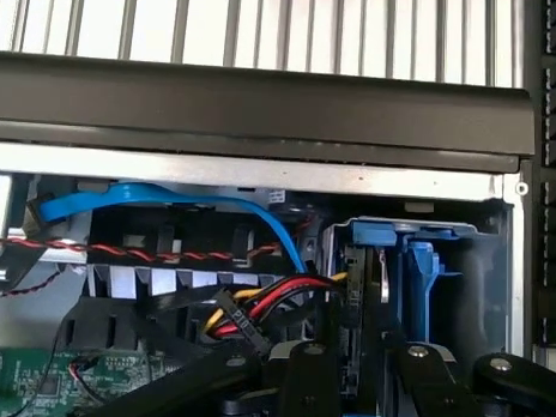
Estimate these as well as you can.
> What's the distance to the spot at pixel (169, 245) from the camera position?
234 mm
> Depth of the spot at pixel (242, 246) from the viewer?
235 mm
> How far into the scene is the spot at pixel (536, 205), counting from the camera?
328 mm
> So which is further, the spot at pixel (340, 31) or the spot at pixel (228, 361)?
the spot at pixel (340, 31)
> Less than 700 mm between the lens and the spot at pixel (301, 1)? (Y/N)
Y
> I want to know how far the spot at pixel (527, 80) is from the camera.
348 mm
